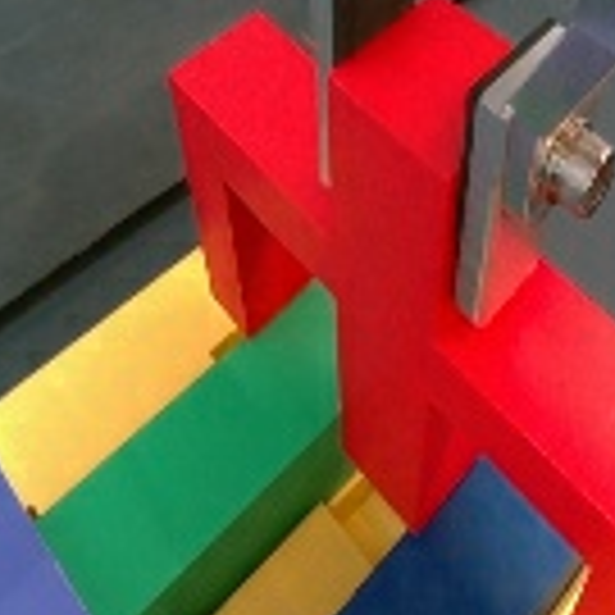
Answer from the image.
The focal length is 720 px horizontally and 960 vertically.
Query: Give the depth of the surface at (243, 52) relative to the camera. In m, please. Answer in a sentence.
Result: From the lens, the surface at (243, 52) is about 0.193 m away.
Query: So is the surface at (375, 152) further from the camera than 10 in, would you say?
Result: nope
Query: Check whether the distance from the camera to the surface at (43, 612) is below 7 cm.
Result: nope
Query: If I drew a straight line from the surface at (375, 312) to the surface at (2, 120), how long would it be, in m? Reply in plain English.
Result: Straight-line distance, the surface at (375, 312) to the surface at (2, 120): 0.249 m.
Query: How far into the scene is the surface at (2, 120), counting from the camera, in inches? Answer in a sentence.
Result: Looking through the camera, the surface at (2, 120) is about 13.5 in away.
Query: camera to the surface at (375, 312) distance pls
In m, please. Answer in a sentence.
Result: The surface at (375, 312) lies at roughly 0.158 m from the camera.
